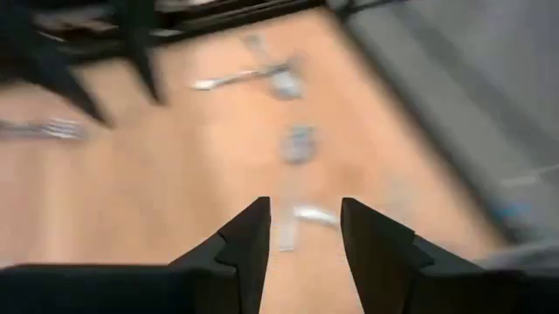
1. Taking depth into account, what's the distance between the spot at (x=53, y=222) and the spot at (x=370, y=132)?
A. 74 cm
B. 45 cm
B
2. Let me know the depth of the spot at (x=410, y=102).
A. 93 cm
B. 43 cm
B
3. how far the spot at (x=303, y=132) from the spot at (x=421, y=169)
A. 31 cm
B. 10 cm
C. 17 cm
C
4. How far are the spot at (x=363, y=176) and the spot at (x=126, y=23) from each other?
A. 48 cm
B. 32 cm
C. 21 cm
B
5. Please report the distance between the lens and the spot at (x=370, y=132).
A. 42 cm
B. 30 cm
A
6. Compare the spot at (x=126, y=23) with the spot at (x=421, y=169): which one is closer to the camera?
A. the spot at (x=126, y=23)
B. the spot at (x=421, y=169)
A
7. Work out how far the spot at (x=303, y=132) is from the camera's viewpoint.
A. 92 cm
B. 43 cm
B
